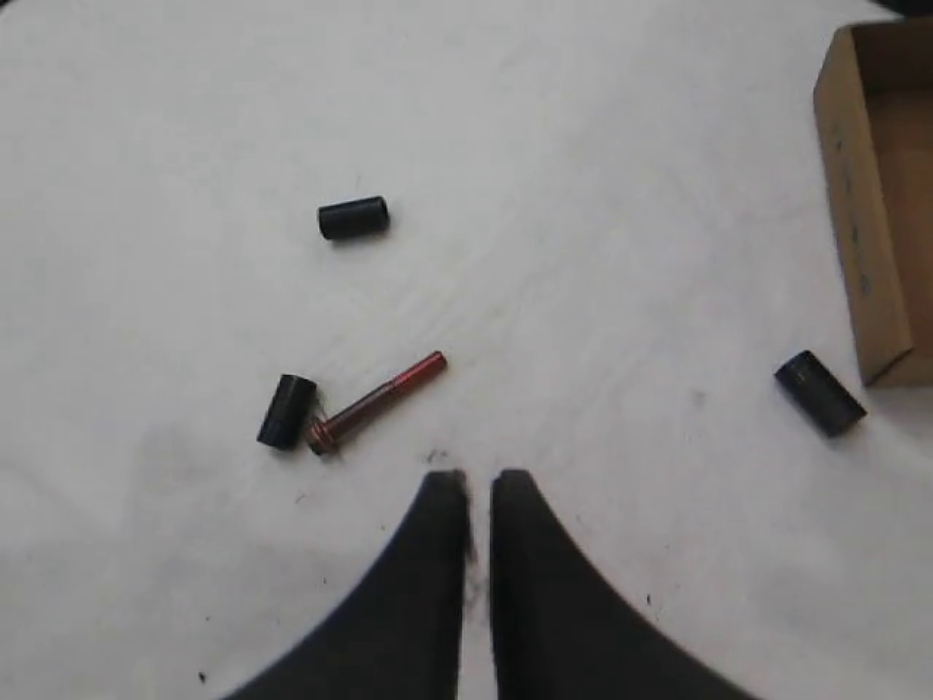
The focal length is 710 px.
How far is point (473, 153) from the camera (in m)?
0.355
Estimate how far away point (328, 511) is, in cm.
31.0
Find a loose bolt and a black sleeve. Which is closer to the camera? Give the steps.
Loose bolt: at (376, 400), depth ≈ 31.6 cm
Black sleeve: at (820, 393), depth ≈ 27.0 cm
Comparison: 27.0 < 31.6
Answer: black sleeve
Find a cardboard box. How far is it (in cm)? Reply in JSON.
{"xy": [860, 219], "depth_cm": 27.8}
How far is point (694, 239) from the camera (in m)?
0.316
